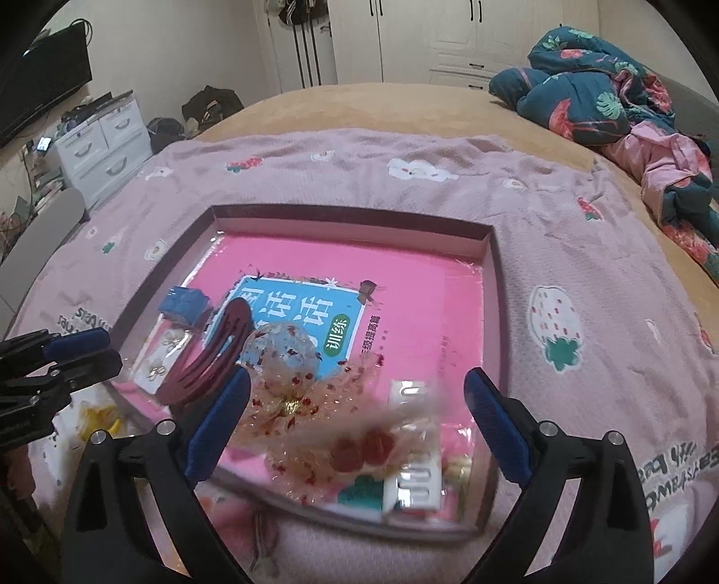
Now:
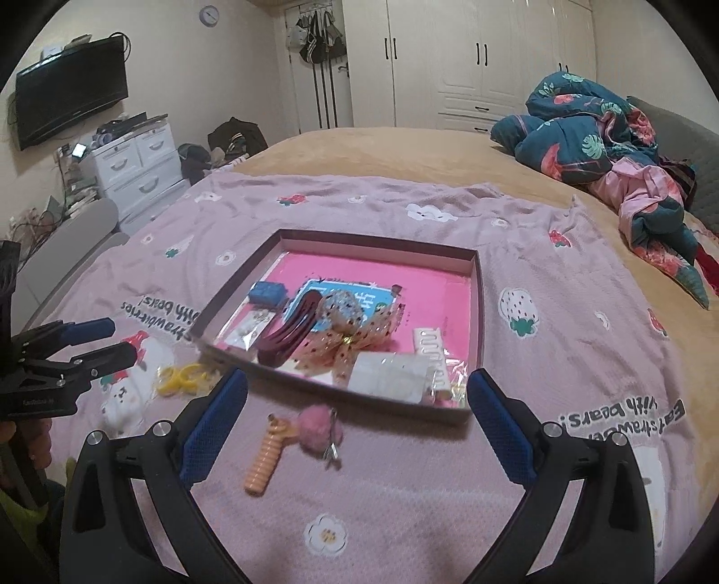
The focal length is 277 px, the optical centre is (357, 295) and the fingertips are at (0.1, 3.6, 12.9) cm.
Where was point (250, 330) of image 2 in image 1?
[159, 364]
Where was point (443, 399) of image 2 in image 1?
[428, 515]
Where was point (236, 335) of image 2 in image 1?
[145, 369]
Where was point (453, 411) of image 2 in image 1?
[442, 534]
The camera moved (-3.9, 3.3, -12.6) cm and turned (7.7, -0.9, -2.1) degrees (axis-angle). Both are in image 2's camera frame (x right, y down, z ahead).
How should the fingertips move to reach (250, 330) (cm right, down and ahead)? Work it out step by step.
Same point in image 1: (159, 364)
Lens distortion: too large to triangulate
Depth by eye ≈ 29.7 cm
Right of the camera ≈ -12.1 cm
Down from the camera ≈ 4.1 cm
From the fingertips = (right, down, depth) − fingertips = (-12.1, 4.1, 29.7) − (0.1, 3.6, 12.9) = (-12.2, 0.5, 16.8) cm
Is that point where the fingertips would close? no
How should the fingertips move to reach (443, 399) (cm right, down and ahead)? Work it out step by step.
Same point in image 1: (428, 515)
Lens distortion: too large to triangulate
Depth by eye ≈ 20.6 cm
Right of the camera ≈ 7.0 cm
Down from the camera ≈ 8.5 cm
From the fingertips = (right, down, depth) − fingertips = (7.0, 8.5, 20.6) − (0.1, 3.6, 12.9) = (6.9, 4.9, 7.7) cm
Is that point where the fingertips would close? no
